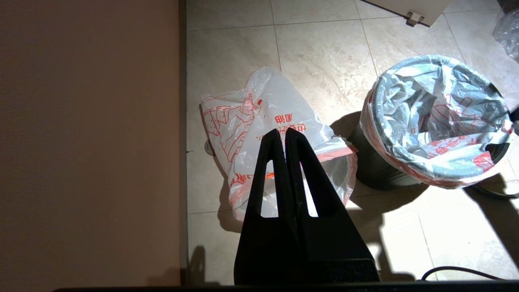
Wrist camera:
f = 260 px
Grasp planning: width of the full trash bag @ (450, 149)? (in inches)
That'd be about 9.5 inches.
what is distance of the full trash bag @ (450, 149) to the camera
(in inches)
I'd say 17.8 inches.
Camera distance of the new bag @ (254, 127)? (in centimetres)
Roughly 57.5 centimetres from the viewpoint.
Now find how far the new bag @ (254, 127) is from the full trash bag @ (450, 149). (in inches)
Roughly 14.5 inches.
